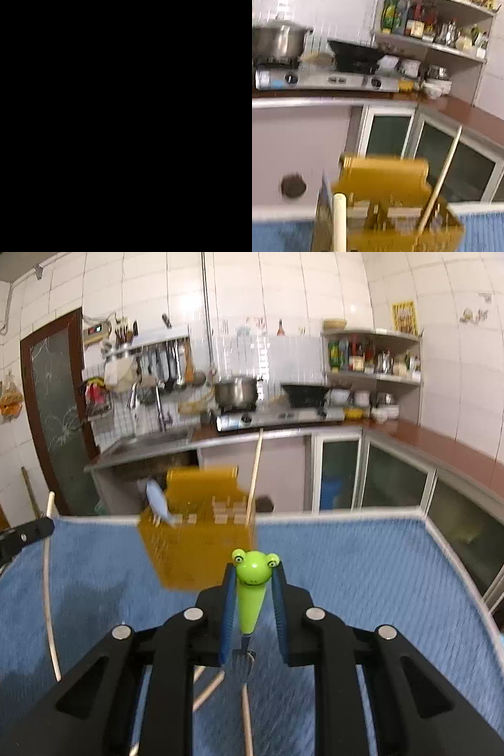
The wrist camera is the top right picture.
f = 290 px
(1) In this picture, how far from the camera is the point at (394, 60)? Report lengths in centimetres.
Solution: 185.6
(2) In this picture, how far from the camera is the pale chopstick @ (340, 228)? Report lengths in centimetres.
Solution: 12.3
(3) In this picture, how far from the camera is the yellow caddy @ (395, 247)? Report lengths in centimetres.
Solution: 26.6
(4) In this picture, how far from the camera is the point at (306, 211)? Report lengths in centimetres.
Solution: 46.0
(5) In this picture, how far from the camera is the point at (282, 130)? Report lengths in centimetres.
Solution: 115.8
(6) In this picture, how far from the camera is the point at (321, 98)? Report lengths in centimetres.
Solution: 114.5
